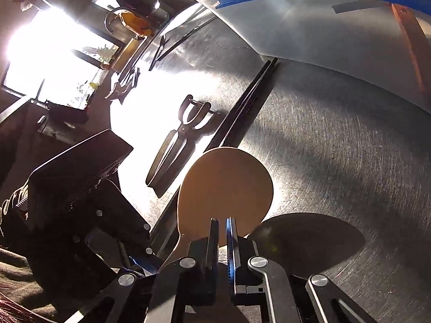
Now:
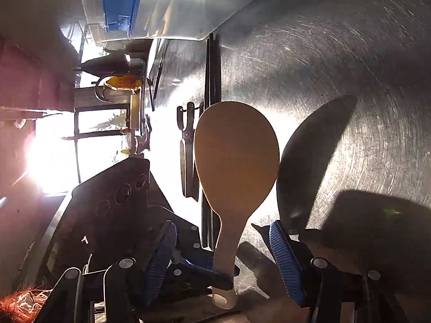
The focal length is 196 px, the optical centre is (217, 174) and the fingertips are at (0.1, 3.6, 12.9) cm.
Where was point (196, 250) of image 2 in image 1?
[145, 253]
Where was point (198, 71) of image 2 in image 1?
[235, 78]
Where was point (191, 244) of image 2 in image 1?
[142, 247]
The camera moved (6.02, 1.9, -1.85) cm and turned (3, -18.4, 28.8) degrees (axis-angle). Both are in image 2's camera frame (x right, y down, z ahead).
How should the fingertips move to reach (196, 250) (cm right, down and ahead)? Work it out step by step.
Same point in image 1: (145, 253)
Lens distortion: significant, but it mostly cancels in the depth
With the camera's turn undone = (145, 253) rotated by (-3, 18.4, -28.8) degrees = (256, 272)
Disparity in x = 256 - 196 = 60 px
Pixels from centre = 256 - 217 = 39 px
Depth = (focal length · move right - pixels from centre · move ahead) / disparity = (196 · 6.02 - 39 · (-1.85)) / 60 = (1179.92 - (-72.15)) / 60 = 1252.07 / 60 = 20.9 cm
Right of the camera ≈ -2.4 cm
Down from the camera ≈ 8.6 cm
From the fingertips = (right, down, depth) - fingertips = (-2.4, 8.6, 20.9) - (0.1, 3.6, 12.9) = (-2.5, 5.0, 8.0) cm
Between the fingers? no
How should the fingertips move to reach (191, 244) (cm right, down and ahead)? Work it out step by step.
Same point in image 1: (142, 247)
Lens distortion: significant, but it mostly cancels in the depth
With the camera's turn undone = (142, 247) rotated by (-3, 18.4, -28.8) degrees = (250, 267)
Disparity in x = 250 - 191 = 59 px
Pixels from centre = 250 - 217 = 33 px
Depth = (focal length · move right - pixels from centre · move ahead) / disparity = (196 · 6.02 - 33 · (-1.85)) / 59 = (1179.92 - (-61.05)) / 59 = 1240.97 / 59 = 21.0 cm
Right of the camera ≈ -3.0 cm
Down from the camera ≈ 7.9 cm
From the fingertips = (right, down, depth) - fingertips = (-3.0, 7.9, 21.0) - (0.1, 3.6, 12.9) = (-3.1, 4.3, 8.1) cm
Between the fingers? no
